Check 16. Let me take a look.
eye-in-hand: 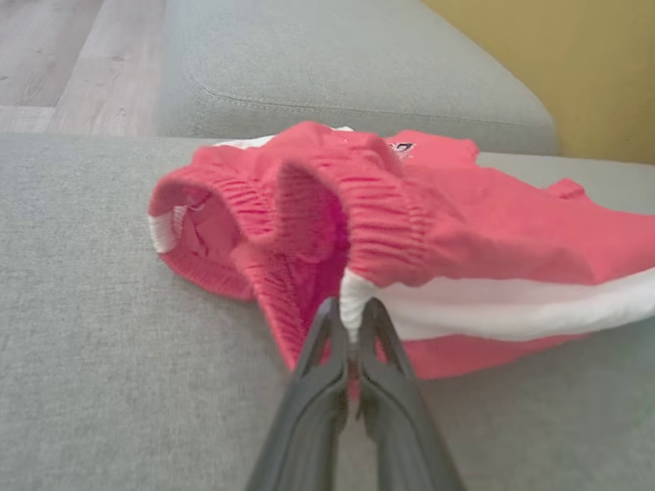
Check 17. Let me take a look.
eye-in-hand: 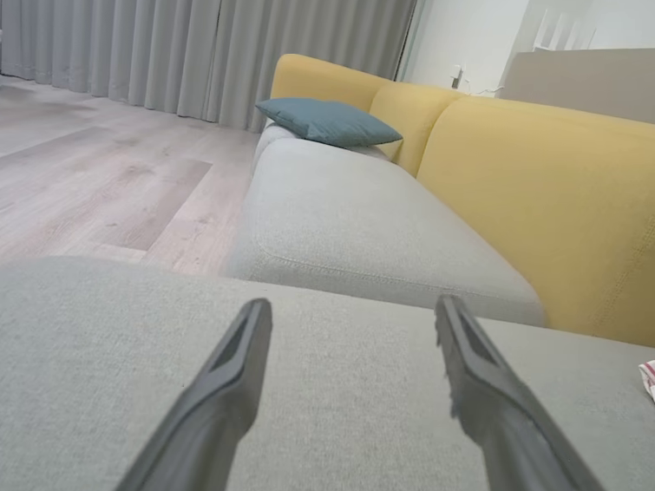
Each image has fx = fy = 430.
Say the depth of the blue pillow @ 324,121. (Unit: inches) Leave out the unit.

67.3

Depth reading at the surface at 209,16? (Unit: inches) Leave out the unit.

134.1

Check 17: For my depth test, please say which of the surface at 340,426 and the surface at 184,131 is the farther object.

surface at 184,131

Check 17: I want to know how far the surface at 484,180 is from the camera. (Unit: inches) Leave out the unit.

45.4

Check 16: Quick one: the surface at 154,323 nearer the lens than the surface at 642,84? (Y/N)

Y

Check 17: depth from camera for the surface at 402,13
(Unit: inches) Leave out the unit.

137.8

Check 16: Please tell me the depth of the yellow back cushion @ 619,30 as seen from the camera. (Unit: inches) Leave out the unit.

22.9

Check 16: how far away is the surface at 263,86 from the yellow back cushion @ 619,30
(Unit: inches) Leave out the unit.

20.0

